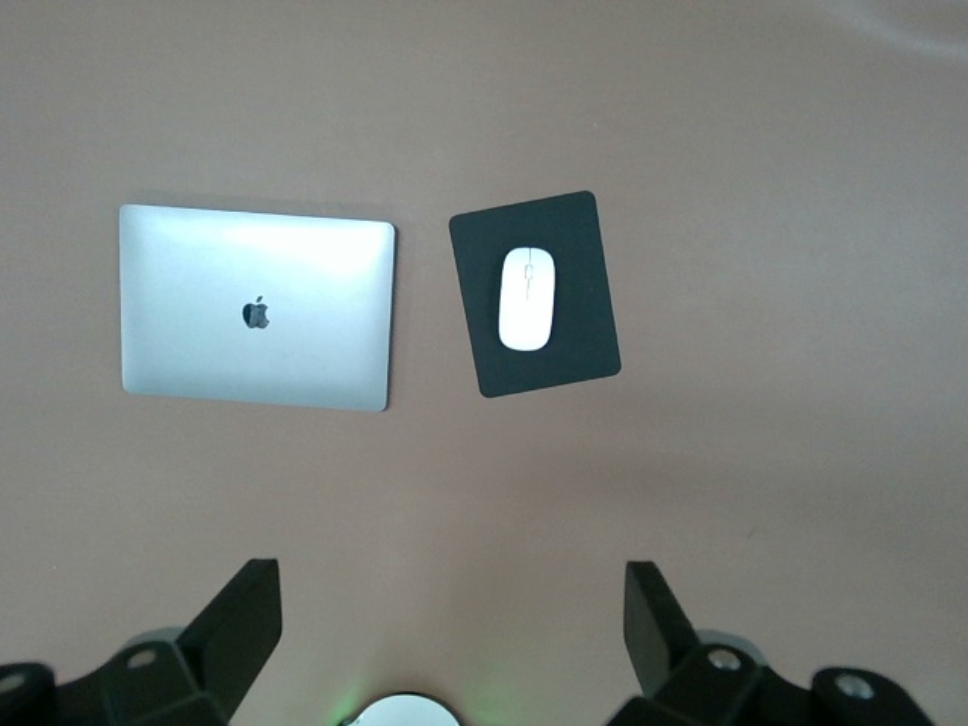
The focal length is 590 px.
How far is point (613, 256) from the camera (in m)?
0.654
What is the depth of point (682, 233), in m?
0.651
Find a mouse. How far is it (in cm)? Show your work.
Pixel: (525, 310)
Opposite edges: (523, 349), (530, 247)
Apparent size = √((530 − 523)² + (349 − 247)²) = 102 px
Physical size ≈ 11.2 cm
Distance = focal length × physical size / apparent size = 590 × 11.2 / 102 = 64.8 cm
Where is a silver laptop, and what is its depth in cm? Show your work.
Pixel: (260, 309)
Opposite edges: (121, 299), (390, 317)
Apparent size = √((390 − 121)² + (317 − 299)²) = 270 px
Physical size ≈ 30.4 cm
Distance = focal length × physical size / apparent size = 590 × 30.4 / 270 = 66.4 cm
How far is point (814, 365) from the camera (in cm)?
67.2
